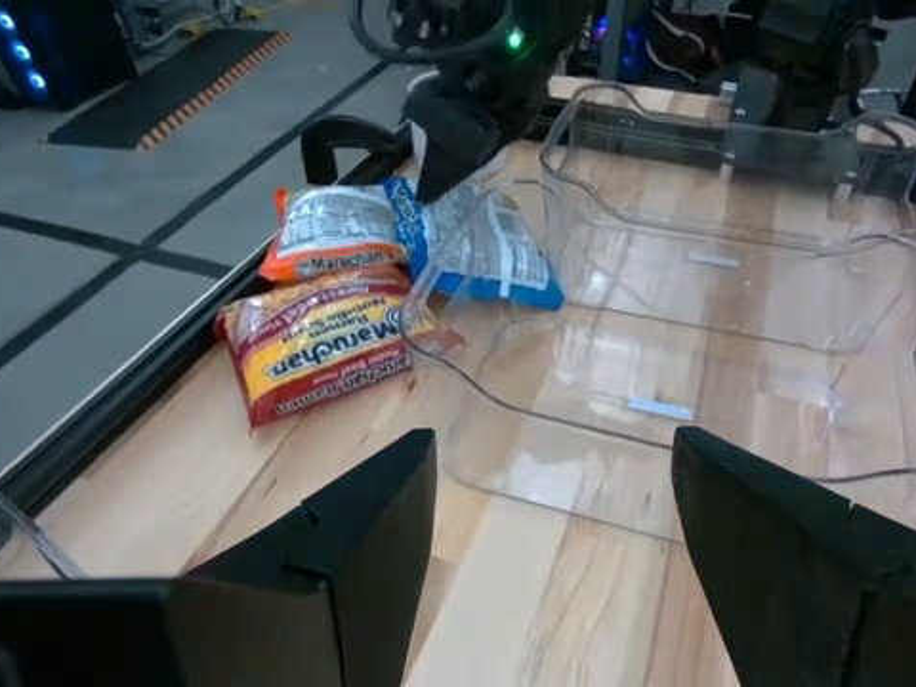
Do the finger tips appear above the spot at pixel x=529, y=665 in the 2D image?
Yes.
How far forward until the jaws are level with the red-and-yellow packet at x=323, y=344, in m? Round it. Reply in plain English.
For the fingertips to be even with the red-and-yellow packet at x=323, y=344, the arm must advance 0.28 m.
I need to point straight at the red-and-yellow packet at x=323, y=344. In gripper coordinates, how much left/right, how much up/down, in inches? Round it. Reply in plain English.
Aligning the claw with the red-and-yellow packet at x=323, y=344 in gripper coordinates takes 5 in to the left and 3 in down.
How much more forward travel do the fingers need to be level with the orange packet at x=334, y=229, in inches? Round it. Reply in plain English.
The approach-axis offset between the TCP and the orange packet at x=334, y=229 is 15 in.
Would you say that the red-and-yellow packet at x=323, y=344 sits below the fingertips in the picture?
No.
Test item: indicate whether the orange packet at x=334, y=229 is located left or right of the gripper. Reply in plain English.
From the hand's current position, the orange packet at x=334, y=229 is to the left.
